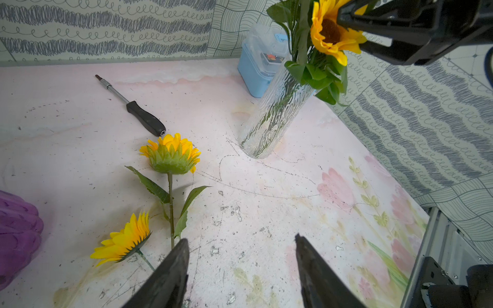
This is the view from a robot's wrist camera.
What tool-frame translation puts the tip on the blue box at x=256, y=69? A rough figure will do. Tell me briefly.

Approximately 36 mm right, 58 mm up and 438 mm forward.

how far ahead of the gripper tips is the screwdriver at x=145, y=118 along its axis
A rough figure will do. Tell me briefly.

Still 252 mm.

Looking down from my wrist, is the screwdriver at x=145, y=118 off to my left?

Yes

